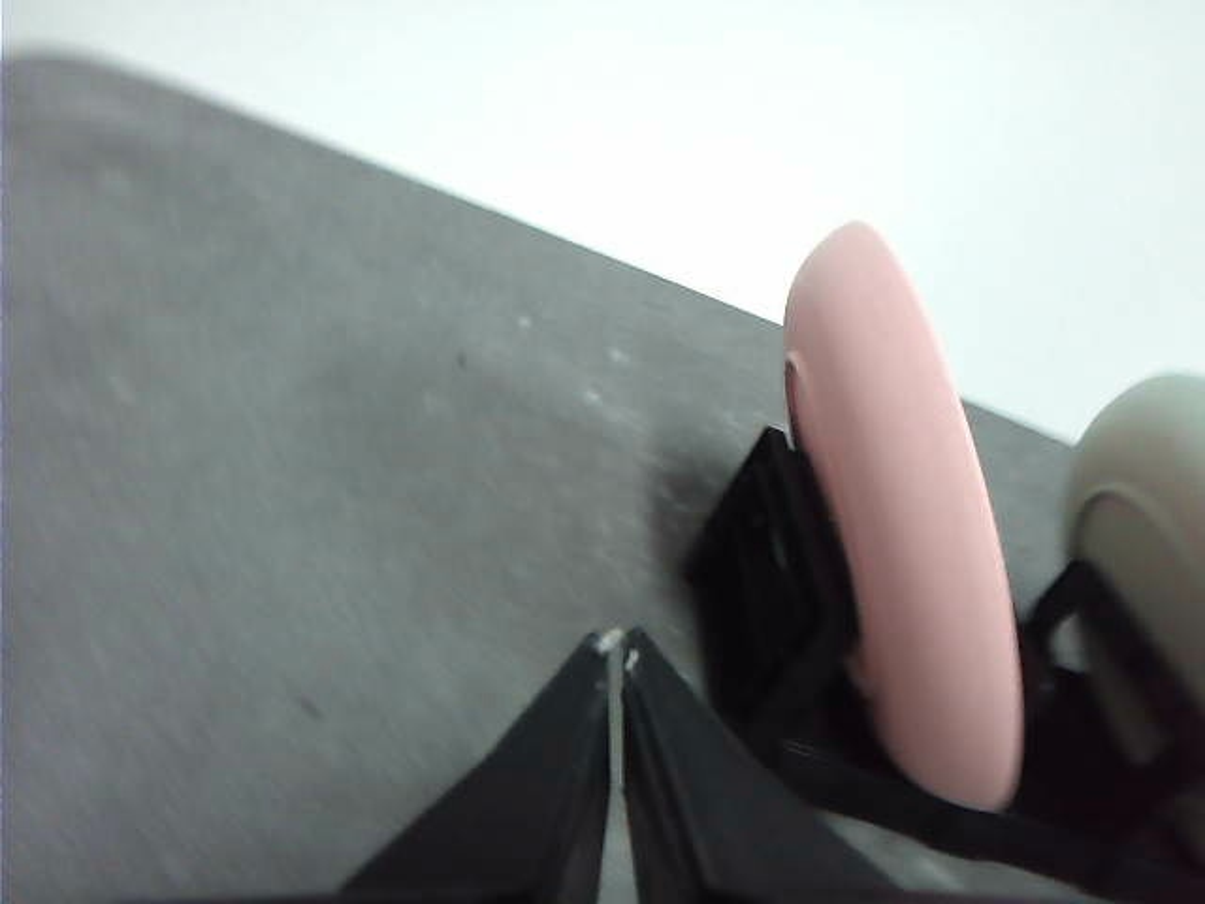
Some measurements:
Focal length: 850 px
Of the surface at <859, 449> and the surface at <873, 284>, the surface at <859, 449> is lower.
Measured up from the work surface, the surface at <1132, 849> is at 2.1 cm.
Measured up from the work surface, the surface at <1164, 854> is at 2.3 cm.
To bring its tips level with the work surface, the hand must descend 13.0 cm.
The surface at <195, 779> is 0.0 cm above the work surface.
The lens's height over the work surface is 21.0 cm.
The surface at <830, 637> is 7.2 cm above the work surface.
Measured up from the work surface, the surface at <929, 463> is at 13.9 cm.
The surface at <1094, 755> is 2.7 cm above the work surface.
